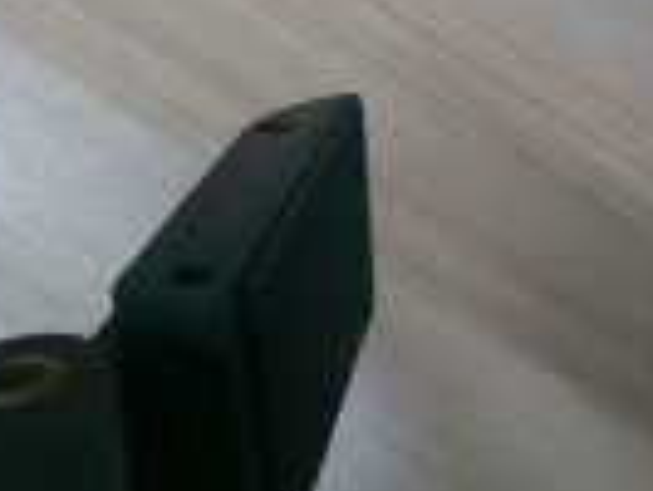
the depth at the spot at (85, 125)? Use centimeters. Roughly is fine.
14
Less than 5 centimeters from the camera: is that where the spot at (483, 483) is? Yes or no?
no
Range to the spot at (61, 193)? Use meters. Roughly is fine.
0.14
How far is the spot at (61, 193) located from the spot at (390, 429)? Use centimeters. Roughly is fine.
5
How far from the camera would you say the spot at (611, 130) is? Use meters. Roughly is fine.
0.13
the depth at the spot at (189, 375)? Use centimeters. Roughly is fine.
7
